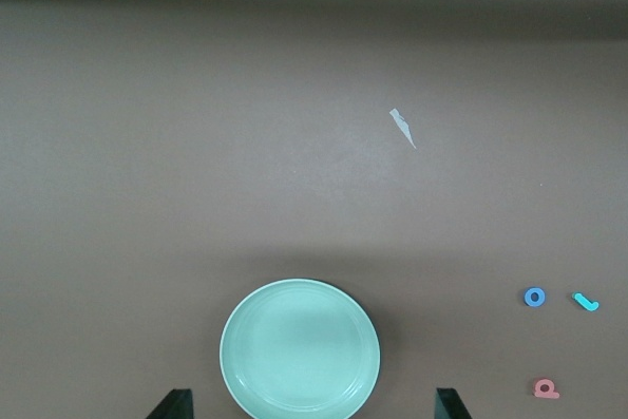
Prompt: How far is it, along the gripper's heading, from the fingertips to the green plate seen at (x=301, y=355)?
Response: 13.8 inches in the pointing direction.

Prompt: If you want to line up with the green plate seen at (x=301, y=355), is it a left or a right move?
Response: That's left.

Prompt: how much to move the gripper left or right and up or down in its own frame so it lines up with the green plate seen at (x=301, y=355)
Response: It's 1.6 inches to the left and 4.4 inches down in the gripper's frame.

